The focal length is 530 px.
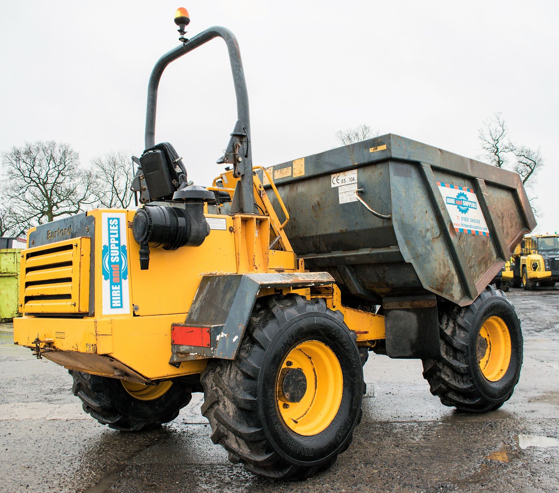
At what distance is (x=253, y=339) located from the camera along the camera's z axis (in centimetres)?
349

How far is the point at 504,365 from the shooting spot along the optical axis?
550 centimetres

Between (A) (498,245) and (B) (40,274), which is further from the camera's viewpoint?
(A) (498,245)

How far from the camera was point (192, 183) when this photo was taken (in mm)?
3936

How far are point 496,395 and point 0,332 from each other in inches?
463

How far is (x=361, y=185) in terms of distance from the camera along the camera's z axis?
455cm

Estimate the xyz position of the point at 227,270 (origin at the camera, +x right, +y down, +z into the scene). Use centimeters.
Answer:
(-39, 17, 394)

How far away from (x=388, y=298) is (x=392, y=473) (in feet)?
5.68

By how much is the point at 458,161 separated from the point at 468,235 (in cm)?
73

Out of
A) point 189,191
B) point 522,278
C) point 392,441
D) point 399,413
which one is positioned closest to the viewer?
point 189,191

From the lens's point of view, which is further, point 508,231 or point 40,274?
point 508,231

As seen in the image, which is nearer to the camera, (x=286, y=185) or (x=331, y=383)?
(x=331, y=383)

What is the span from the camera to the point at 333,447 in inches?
146

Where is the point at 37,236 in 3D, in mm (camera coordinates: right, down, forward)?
(-1855, -76, 4098)

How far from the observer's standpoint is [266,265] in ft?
14.0

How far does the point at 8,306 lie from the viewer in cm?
1509

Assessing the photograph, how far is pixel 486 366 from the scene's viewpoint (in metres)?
5.49

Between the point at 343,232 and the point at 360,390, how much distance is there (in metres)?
1.42

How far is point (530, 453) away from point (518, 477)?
20.6 inches

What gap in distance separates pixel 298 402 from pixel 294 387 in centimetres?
21

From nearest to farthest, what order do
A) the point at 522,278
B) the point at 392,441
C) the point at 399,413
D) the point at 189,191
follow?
the point at 189,191, the point at 392,441, the point at 399,413, the point at 522,278

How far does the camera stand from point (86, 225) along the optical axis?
341 centimetres

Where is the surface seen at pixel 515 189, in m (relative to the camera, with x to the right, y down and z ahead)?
(2.67, -0.65, 6.05)
